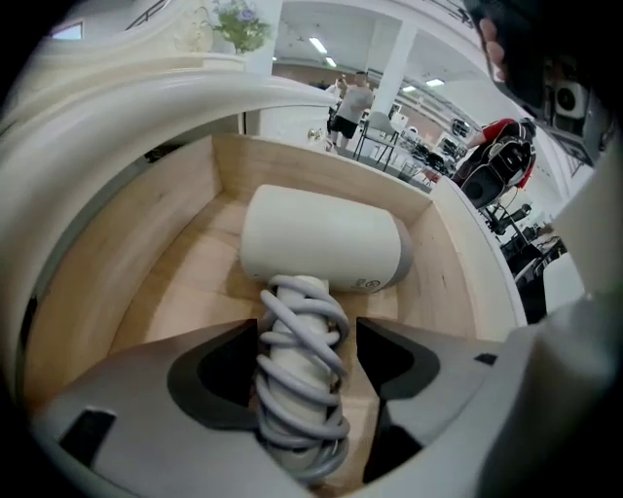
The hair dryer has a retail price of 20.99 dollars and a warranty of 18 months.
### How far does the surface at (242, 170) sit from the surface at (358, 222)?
0.150 meters.

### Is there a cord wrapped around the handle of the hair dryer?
Yes, a grey cord is wound around the handle.

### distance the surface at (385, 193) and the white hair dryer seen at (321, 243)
0.111 meters.

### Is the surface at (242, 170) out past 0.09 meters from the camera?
Yep.

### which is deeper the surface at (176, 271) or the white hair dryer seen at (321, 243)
The surface at (176, 271).

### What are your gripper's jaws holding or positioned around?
My jaws are positioned on either side of the hair dryer's cord-wrapped handle.

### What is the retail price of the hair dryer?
The retail price of the hair dryer is 20.99 dollars.

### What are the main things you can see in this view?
Hair dryer, grey cord, wooden drawer, gripper jaws, flowers, people, chair

